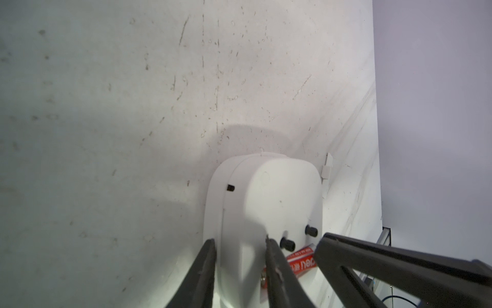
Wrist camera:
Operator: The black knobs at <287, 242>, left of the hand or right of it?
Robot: Right
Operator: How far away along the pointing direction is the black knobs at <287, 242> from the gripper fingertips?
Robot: About 8 mm
